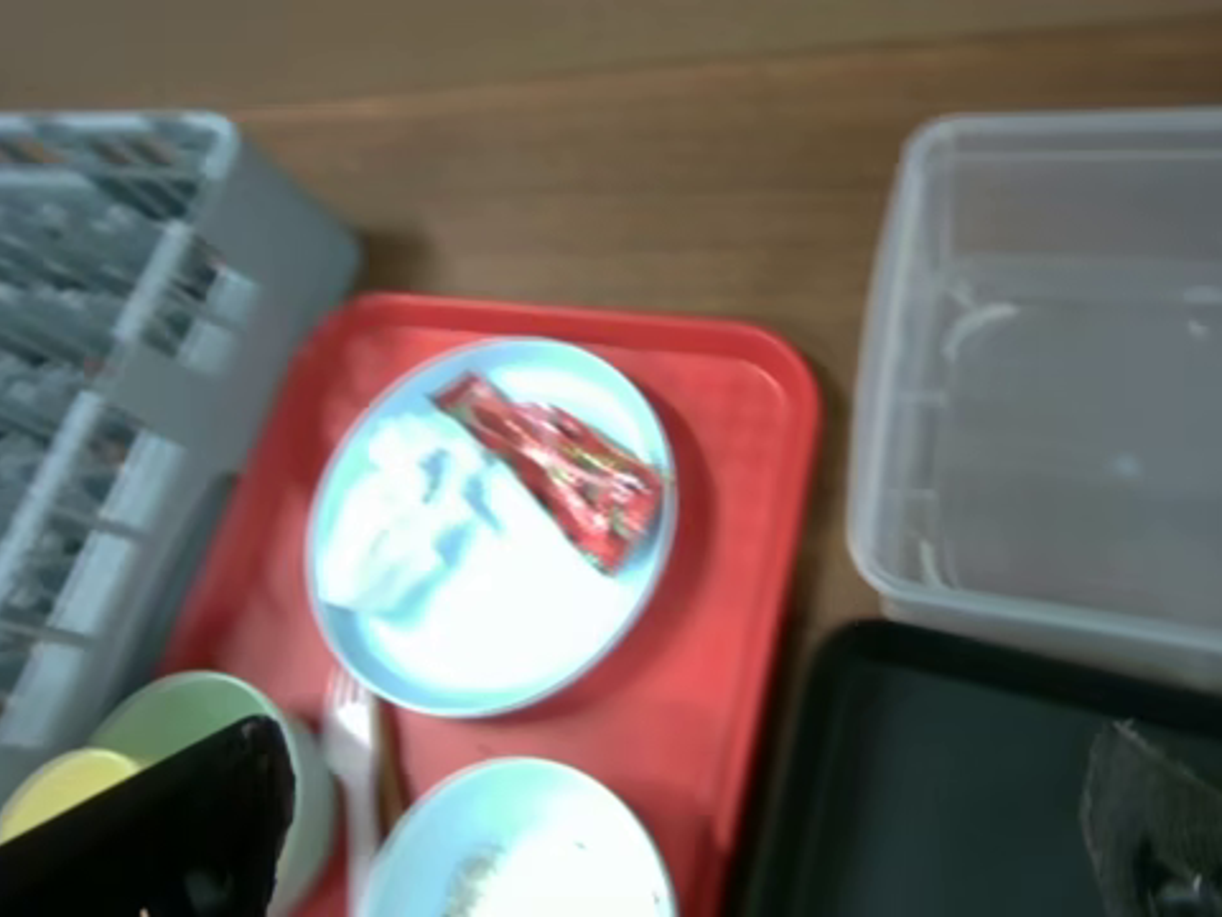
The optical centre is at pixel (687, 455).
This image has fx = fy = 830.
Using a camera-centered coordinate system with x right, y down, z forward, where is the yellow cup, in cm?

(-23.3, 12.2, 31.2)

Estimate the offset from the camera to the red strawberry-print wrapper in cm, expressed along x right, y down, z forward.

(-4.5, 1.2, 38.3)

